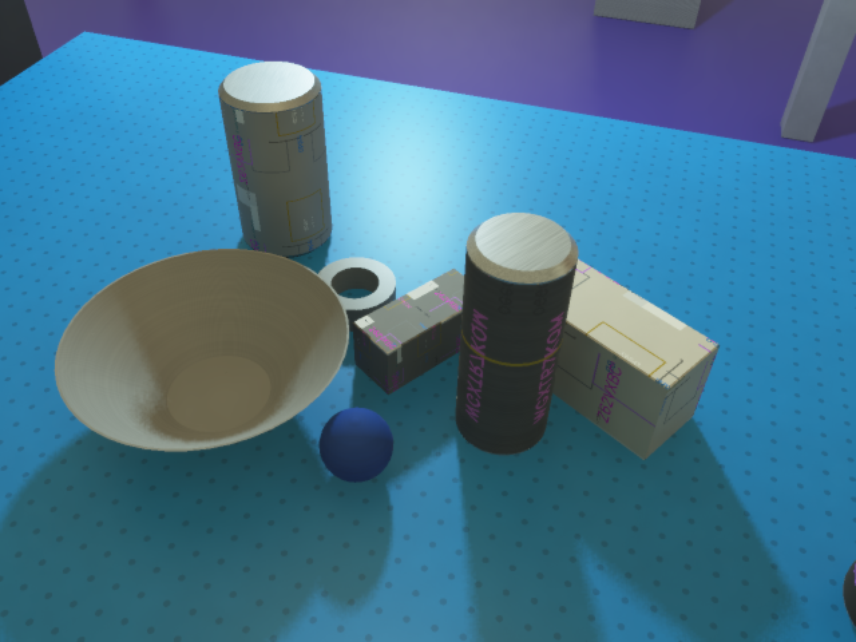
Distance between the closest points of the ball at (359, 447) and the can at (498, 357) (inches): 1.6
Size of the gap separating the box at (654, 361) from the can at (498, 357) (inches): 0.5
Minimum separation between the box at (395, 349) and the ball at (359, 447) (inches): 1.4
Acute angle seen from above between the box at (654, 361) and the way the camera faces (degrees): 44
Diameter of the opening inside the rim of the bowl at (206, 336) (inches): 6.2
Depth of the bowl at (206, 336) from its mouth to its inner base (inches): 1.8
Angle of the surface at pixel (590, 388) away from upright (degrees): 0
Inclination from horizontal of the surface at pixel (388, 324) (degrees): 0
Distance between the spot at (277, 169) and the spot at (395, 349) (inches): 6.0
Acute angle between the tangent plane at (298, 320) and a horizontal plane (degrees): 43
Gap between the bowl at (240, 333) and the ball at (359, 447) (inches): 0.6
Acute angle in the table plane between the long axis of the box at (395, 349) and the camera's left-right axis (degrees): 41
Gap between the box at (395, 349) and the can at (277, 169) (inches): 4.2
